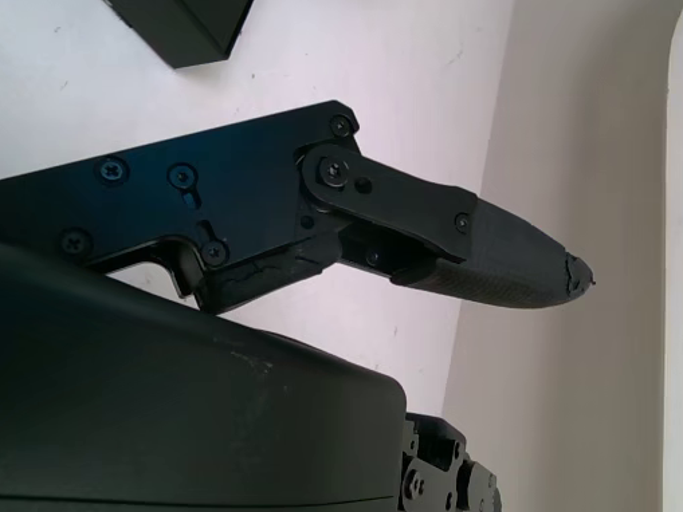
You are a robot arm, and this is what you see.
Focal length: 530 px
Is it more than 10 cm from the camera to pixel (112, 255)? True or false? false
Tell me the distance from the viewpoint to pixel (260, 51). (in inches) 13.7 in
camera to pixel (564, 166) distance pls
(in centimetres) 73.5 cm
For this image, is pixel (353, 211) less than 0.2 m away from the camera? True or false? true
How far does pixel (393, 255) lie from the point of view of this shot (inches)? 4.1 in
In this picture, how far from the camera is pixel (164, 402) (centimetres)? 6.2 cm
